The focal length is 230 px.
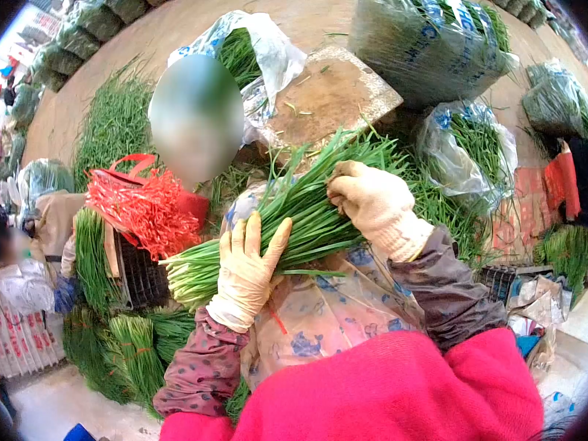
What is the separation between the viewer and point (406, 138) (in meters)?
0.77

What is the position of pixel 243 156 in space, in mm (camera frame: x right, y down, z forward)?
(-206, -265, 891)

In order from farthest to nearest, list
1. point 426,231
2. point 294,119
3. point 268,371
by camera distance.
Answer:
point 294,119
point 268,371
point 426,231

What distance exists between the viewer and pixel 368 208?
24.9 centimetres

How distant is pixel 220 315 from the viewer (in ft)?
0.92

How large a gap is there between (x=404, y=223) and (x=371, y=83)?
0.57 m

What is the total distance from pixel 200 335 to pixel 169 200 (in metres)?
0.34

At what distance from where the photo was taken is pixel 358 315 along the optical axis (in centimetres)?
30.6

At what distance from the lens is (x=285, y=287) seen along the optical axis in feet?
1.26

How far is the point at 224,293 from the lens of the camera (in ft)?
0.98

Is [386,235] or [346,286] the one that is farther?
[346,286]

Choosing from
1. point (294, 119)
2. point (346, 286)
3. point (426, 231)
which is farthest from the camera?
point (294, 119)

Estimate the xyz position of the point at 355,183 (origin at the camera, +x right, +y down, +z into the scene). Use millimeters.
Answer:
(73, -43, 258)

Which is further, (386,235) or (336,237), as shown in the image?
(336,237)

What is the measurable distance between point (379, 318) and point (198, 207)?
0.74 meters

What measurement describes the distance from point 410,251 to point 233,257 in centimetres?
23.5

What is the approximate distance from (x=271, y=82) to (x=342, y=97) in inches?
8.65

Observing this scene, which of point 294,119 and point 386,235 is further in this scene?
point 294,119

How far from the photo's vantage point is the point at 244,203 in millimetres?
426

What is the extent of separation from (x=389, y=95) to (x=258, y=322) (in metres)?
0.71

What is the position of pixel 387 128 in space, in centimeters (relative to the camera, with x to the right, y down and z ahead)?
(38.8, -38.2, 81.8)

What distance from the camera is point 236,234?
328mm

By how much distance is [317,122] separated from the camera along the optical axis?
601 millimetres
